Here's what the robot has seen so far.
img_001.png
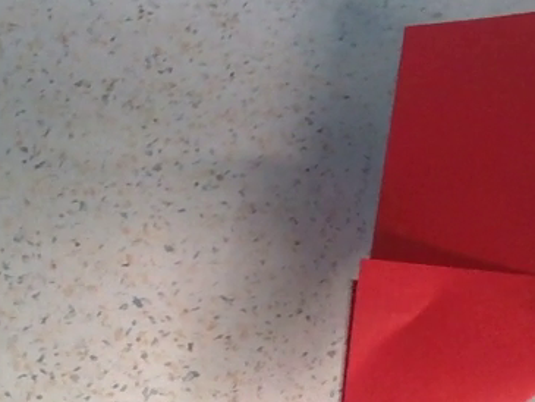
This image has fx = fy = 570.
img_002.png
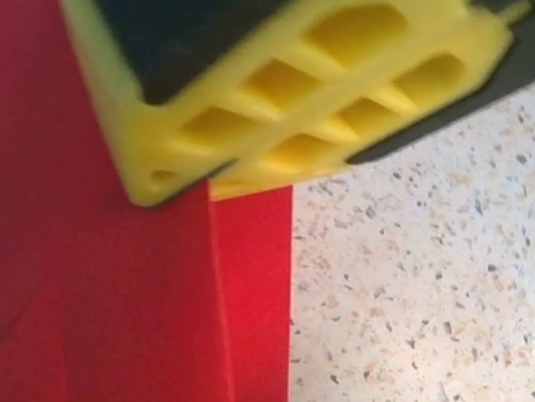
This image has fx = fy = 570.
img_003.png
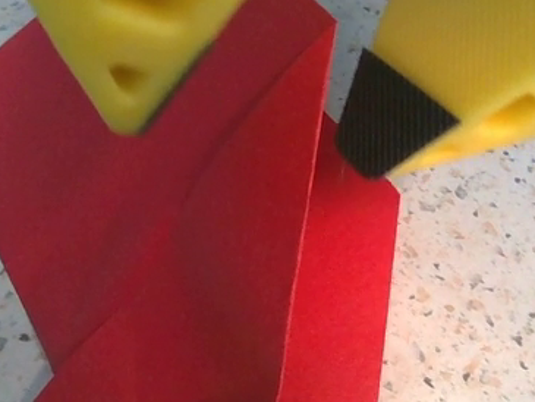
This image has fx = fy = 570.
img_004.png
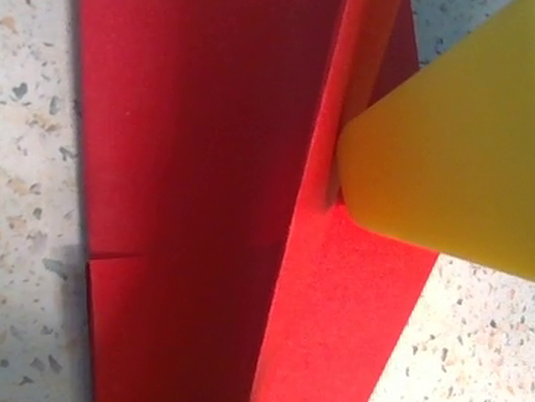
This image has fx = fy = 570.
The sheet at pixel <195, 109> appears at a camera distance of 4 inches.
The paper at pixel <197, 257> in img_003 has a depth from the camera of 5 inches.
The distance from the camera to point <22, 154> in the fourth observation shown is 3 inches.
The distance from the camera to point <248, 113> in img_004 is 5 inches.
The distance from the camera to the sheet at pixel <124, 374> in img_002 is 4 inches.
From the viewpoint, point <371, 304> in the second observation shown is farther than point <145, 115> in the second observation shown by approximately 4 inches.
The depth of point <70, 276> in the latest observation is 3 inches.
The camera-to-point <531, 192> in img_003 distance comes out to 6 inches.
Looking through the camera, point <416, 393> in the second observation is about 6 inches away.
